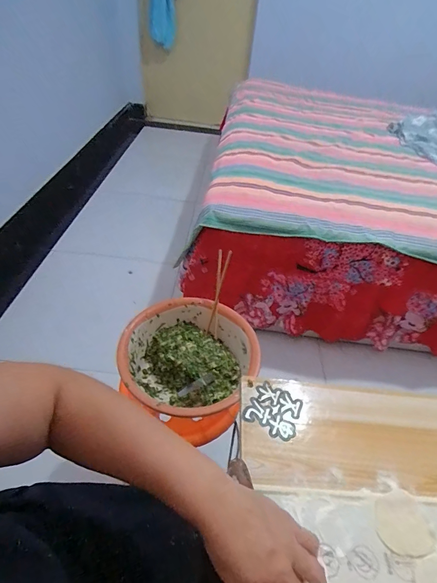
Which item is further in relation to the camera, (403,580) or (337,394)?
(337,394)

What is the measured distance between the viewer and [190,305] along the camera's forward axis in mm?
786

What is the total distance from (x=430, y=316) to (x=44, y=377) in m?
1.186

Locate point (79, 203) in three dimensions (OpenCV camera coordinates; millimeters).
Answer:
(-790, -500, 1897)

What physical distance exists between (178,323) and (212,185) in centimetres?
50.4

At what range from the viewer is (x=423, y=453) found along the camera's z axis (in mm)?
468

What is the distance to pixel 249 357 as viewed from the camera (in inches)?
28.85

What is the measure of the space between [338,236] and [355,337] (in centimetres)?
43.9

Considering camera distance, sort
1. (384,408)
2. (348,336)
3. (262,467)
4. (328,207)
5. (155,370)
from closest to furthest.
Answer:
(262,467)
(384,408)
(155,370)
(328,207)
(348,336)

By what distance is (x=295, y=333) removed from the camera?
1.197m

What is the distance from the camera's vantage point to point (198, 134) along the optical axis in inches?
101.17

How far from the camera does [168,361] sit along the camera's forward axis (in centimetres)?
74.2

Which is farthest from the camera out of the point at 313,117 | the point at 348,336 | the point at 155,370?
the point at 313,117

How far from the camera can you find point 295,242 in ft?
3.240

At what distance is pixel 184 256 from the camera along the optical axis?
1087 millimetres

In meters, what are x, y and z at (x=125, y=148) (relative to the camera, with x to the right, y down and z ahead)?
(-0.648, -0.995, 2.311)

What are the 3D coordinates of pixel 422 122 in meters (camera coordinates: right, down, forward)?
(0.967, -0.803, 1.578)

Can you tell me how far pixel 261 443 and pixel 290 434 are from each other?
1.77 inches

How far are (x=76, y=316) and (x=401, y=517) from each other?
135.8 centimetres

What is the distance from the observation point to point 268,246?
39.21 inches

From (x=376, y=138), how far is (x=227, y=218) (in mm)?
1091

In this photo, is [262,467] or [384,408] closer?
[262,467]

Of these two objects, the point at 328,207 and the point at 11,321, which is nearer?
the point at 328,207
